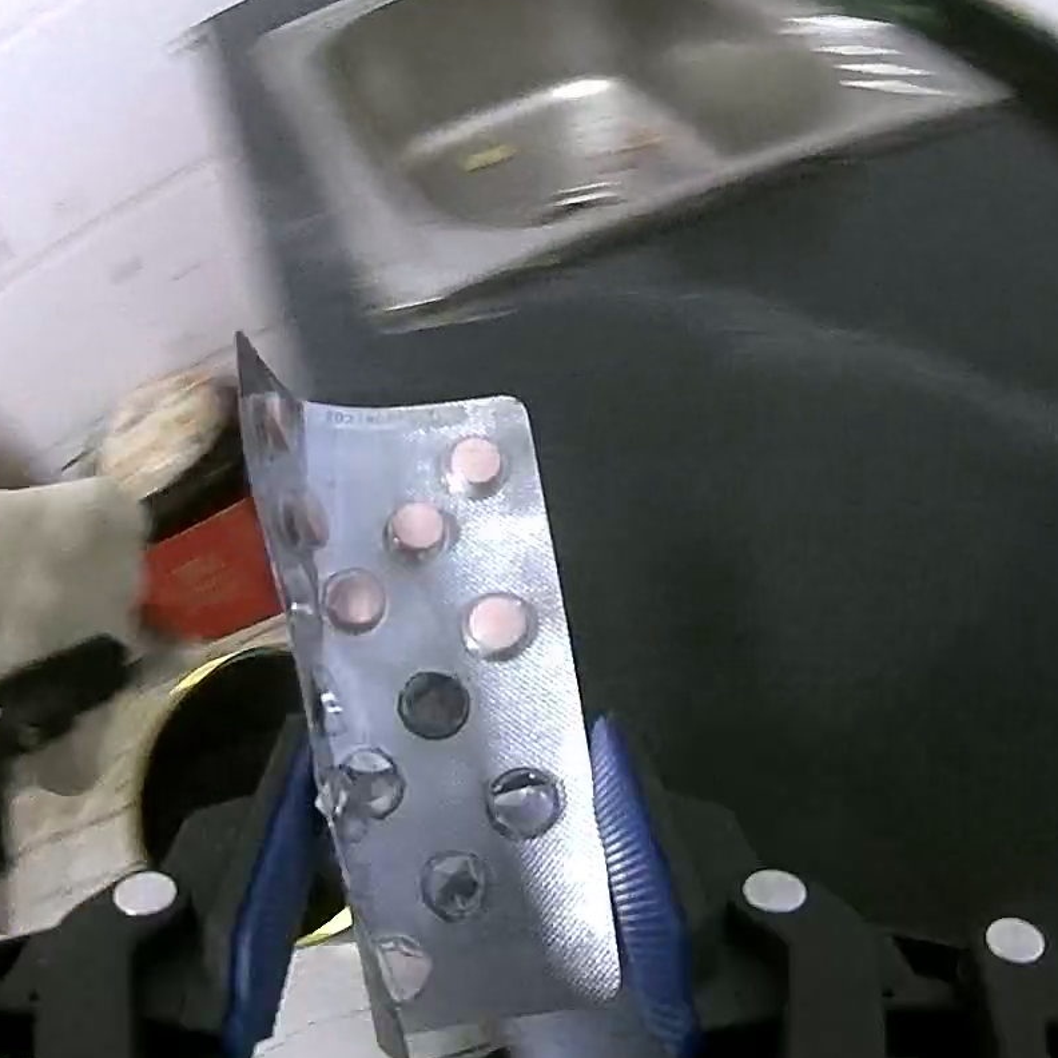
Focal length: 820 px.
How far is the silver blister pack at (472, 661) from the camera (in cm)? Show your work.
True span ≈ 4.1 cm
Opposite edges: (304, 693), (569, 643)
Apparent span = √((569 − 304)² + (693 − 643)²) = 270 px
Distance from the camera = focal length × true span ÷ apparent span = 820 × 4.1 ÷ 270 = 12.5 cm
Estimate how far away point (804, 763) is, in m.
0.24
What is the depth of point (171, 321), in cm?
111.6
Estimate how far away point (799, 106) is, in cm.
47.4
